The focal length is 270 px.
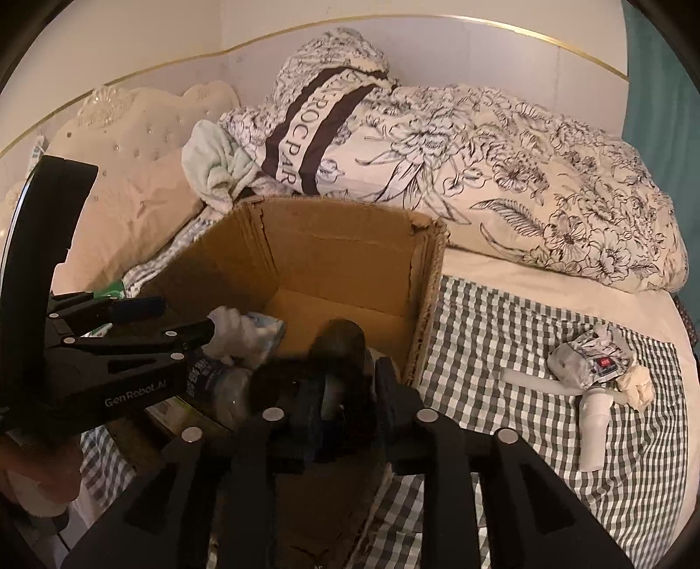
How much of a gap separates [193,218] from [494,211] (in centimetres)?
65.6

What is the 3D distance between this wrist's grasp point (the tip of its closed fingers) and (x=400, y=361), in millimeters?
180

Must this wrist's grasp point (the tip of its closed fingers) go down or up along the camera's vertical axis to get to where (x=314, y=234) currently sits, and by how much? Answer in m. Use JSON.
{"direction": "up", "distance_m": 0.102}

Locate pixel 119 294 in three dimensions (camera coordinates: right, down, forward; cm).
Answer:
(-34.3, 0.1, 29.4)

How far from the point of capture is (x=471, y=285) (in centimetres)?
37.6

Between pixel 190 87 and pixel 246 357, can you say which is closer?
pixel 246 357

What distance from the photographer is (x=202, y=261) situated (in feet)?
0.824

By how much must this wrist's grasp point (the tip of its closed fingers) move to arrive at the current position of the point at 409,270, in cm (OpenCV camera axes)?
(6.2, -6.1, 15.2)

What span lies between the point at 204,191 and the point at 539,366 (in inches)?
28.90

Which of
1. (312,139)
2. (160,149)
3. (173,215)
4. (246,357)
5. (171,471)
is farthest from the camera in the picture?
(160,149)

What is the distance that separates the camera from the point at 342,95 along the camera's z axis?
1.346 ft

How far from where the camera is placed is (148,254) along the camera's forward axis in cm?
44.8

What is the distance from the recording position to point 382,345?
1.025 feet

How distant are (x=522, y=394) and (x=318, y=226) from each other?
30.4 centimetres

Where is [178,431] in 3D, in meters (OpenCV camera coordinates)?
(-0.119, 0.096, 0.143)

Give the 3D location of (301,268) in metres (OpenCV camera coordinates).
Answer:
(-0.062, -0.032, 0.343)

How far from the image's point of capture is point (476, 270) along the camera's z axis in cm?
40.5

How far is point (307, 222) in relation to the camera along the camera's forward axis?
0.287 metres

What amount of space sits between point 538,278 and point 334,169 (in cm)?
39.8

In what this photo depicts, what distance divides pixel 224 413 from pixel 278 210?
0.727 ft

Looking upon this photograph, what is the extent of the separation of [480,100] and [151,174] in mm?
840

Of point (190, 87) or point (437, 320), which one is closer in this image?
point (437, 320)

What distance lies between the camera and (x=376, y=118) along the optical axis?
1.310 ft

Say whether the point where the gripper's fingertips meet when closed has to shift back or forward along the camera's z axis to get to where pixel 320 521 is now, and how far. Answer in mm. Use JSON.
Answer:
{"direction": "forward", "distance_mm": 48}

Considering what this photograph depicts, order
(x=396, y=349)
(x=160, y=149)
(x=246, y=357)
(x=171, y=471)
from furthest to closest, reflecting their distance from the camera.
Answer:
(x=160, y=149) > (x=396, y=349) > (x=246, y=357) > (x=171, y=471)

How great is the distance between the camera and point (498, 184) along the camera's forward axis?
359 mm

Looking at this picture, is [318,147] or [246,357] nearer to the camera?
[246,357]
